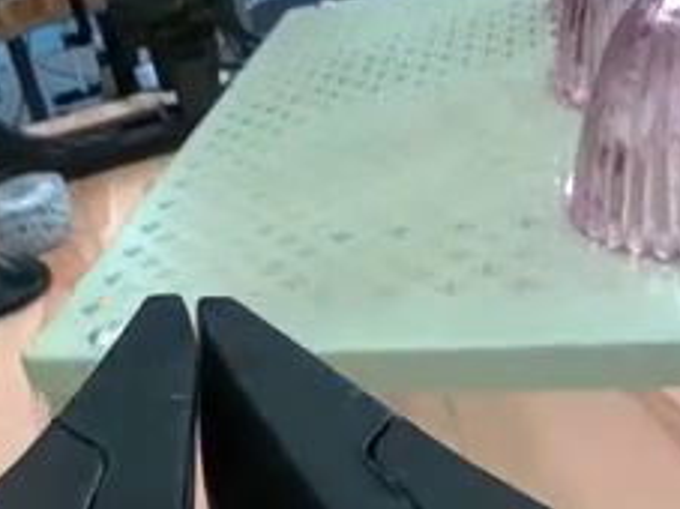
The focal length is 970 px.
<question>Depth-wise, which is further back, pixel column 456, row 291 or pixel column 528, row 429?</question>
<answer>Of pixel column 456, row 291 and pixel column 528, row 429, the more distant from the viewpoint is pixel column 528, row 429.</answer>
<question>What's the camera's distance to pixel column 232, row 151? A rough figure will do.</question>
<answer>The distance from the camera to pixel column 232, row 151 is 35 cm.</answer>
<question>pixel column 145, row 97 vs pixel column 669, row 112, which is further away</question>
<answer>Given pixel column 145, row 97 and pixel column 669, row 112, the farther one from the lens is pixel column 145, row 97.</answer>
<question>Need depth of pixel column 594, row 19 from the camera. A rough figure will do.</question>
<answer>Relative to the camera, pixel column 594, row 19 sits at a depth of 32 cm.</answer>
<question>how far is it pixel column 669, row 112 to pixel column 145, row 97
A rough figure will do.</question>
<answer>From pixel column 669, row 112 to pixel column 145, row 97 it is 69 cm.</answer>
<question>How far does pixel column 112, row 121 lie from the point of view of this shot? A rough figure will do.</question>
<answer>The picture puts pixel column 112, row 121 at a depth of 81 cm.</answer>
<question>Between pixel column 456, row 291 and pixel column 112, row 121, what's the distance? A rough figure will do.</question>
<answer>The direct distance between pixel column 456, row 291 and pixel column 112, row 121 works out to 62 cm.</answer>
